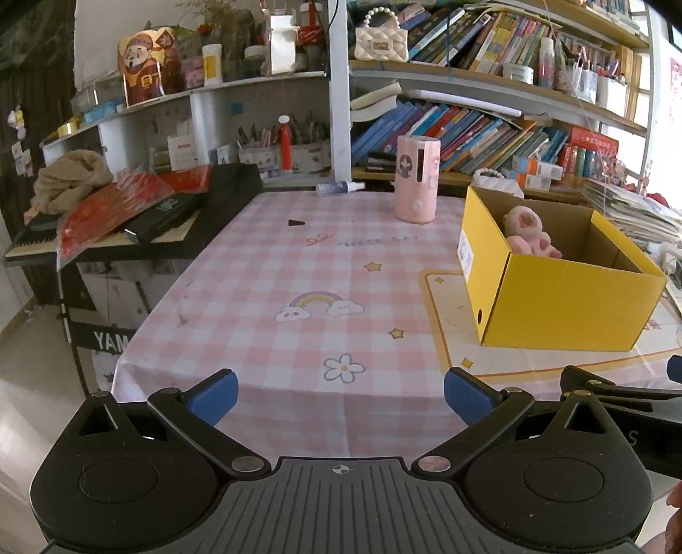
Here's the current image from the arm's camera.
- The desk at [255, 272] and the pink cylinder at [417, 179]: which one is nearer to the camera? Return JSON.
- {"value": "desk"}
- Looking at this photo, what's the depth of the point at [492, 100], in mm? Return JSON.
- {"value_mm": 712}
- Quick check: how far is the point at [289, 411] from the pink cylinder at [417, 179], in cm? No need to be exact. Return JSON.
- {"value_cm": 45}
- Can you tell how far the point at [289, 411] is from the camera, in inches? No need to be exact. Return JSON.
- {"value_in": 12}
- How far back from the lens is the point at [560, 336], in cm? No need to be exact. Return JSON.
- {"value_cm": 30}
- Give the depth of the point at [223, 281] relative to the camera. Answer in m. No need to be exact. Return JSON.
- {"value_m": 0.44}
